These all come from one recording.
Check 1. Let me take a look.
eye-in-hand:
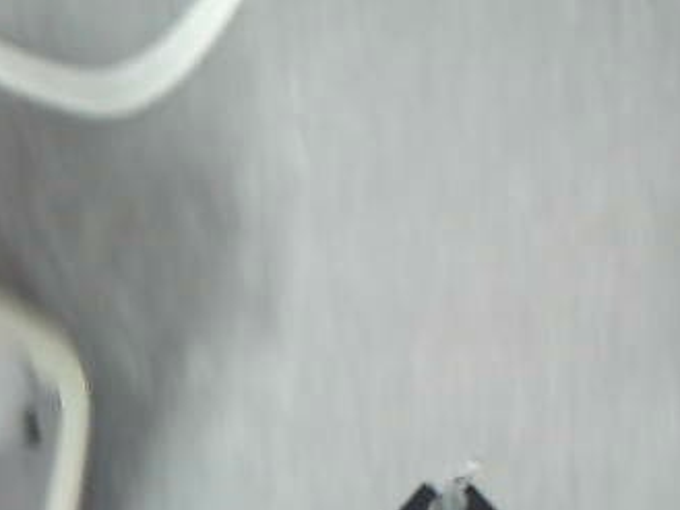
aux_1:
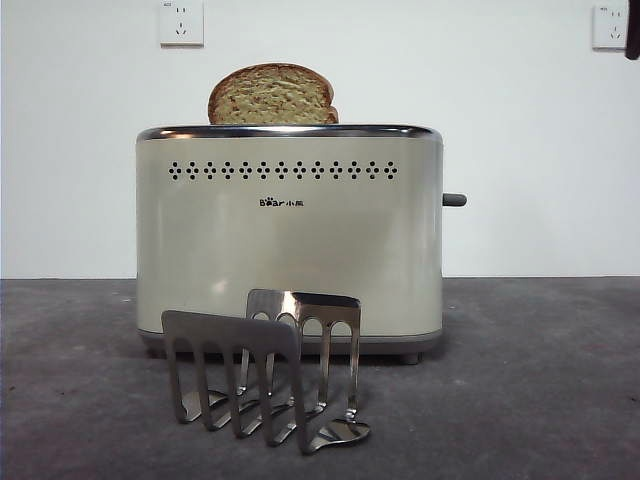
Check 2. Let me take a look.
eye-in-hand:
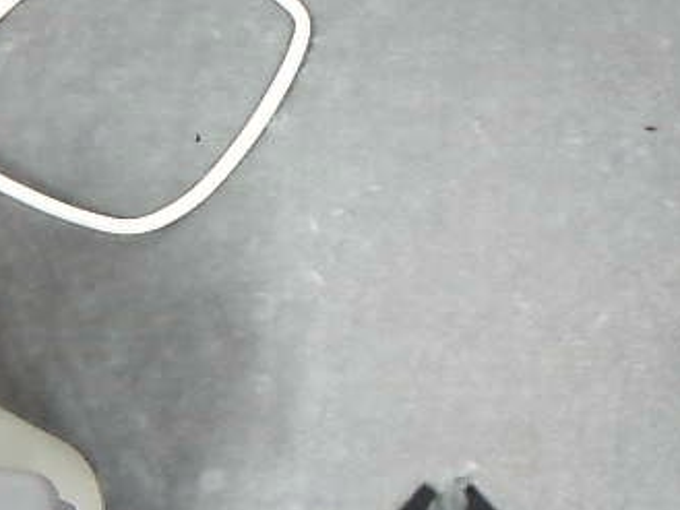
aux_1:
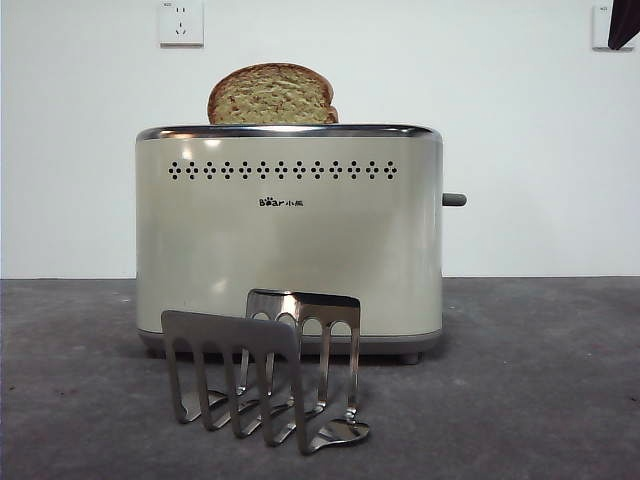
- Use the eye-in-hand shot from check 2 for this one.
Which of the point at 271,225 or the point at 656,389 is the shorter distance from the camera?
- the point at 656,389
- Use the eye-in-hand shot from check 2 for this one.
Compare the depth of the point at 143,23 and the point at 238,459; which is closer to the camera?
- the point at 238,459
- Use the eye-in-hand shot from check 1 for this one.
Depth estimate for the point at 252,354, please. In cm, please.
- ~40.8 cm
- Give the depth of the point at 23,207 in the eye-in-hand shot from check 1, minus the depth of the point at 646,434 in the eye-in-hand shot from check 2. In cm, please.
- 6.2 cm
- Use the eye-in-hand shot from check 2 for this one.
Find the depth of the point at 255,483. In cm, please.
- ~40.9 cm
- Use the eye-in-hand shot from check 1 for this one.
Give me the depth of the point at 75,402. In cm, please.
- ~37.4 cm
